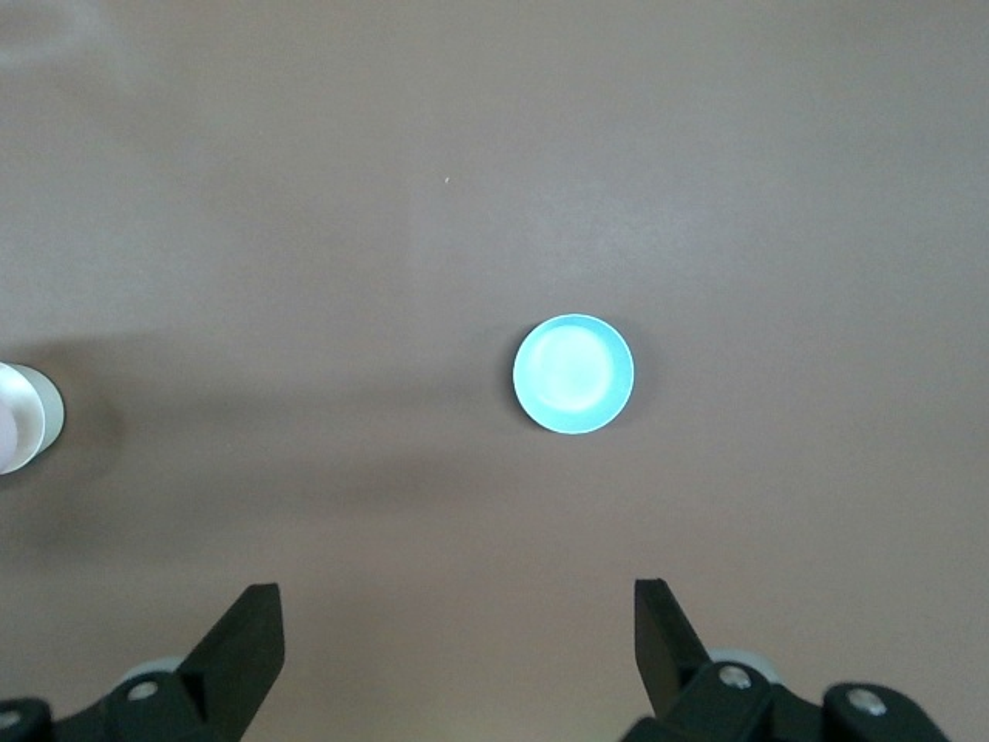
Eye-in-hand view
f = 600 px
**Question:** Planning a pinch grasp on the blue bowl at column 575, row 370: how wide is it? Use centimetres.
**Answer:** My estimate is 12.2 centimetres.

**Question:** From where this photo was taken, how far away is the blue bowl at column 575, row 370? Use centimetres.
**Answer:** Approximately 63.7 centimetres.

